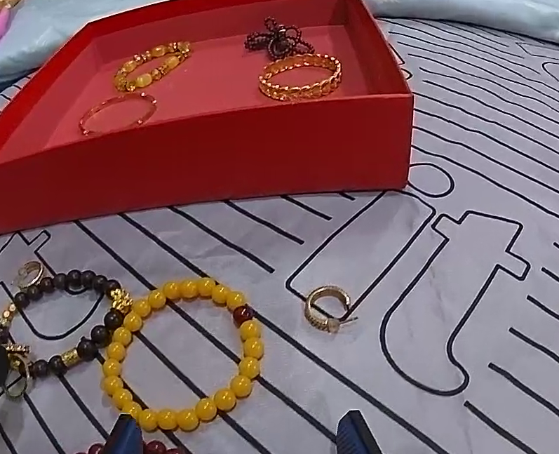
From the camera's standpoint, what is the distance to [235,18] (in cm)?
36.0

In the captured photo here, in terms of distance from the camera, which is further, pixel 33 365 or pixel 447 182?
pixel 447 182

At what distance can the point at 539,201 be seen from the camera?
0.623ft

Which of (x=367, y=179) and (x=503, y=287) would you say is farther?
(x=367, y=179)

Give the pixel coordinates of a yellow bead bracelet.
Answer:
(182, 419)

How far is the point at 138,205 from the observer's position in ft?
0.693

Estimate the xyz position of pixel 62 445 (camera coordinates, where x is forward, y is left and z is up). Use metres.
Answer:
(0.134, 0.082, -0.080)

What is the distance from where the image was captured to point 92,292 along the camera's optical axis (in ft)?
0.603

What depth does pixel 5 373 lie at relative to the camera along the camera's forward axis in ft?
0.450

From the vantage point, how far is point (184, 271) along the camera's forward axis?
0.604 feet

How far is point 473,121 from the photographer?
239 mm

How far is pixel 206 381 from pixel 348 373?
5.1 centimetres

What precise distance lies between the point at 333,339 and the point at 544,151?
6.79 inches

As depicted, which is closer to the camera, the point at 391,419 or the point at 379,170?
the point at 391,419

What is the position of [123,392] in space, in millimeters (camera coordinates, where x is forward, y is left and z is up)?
(142, 57, -59)

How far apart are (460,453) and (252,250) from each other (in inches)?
4.56

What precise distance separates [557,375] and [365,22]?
23.1 cm

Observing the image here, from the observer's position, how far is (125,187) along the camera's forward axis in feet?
0.659
